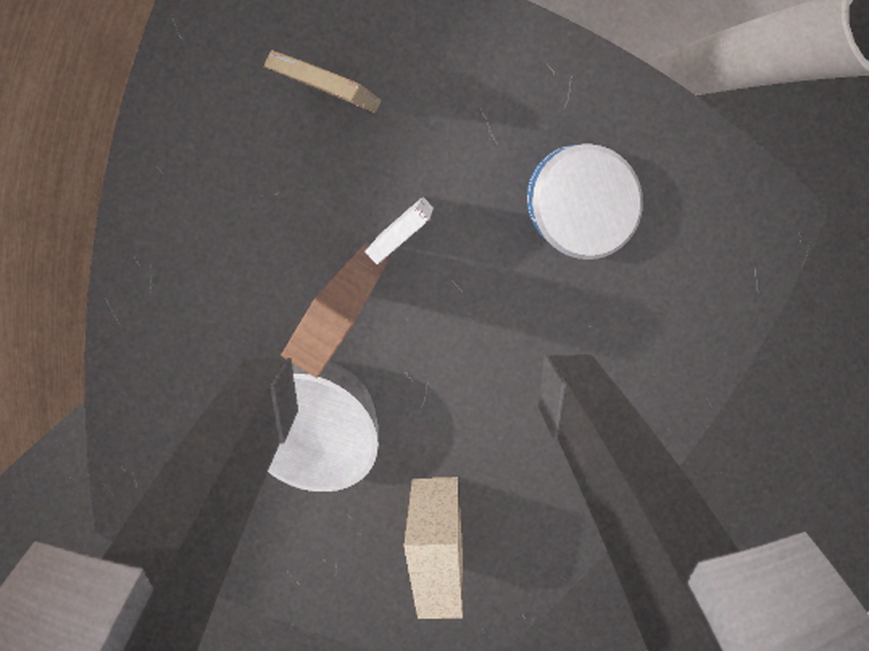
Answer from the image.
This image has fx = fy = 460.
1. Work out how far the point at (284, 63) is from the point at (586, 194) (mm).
219 millimetres
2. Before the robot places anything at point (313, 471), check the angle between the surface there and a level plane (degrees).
79°
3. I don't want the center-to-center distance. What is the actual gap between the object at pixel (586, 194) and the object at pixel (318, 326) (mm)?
115 millimetres
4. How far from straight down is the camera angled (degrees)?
21°
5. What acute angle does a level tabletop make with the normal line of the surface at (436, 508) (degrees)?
0°
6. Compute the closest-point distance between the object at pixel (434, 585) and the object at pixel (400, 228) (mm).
234 millimetres
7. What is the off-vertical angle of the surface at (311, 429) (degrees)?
90°
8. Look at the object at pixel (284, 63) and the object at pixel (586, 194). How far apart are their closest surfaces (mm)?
127 millimetres
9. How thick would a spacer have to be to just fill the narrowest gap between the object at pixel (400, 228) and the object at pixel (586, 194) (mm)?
72 millimetres
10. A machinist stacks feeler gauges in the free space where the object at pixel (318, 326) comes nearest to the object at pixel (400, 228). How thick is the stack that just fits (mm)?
9 millimetres
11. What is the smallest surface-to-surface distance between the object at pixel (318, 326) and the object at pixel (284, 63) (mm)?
102 millimetres
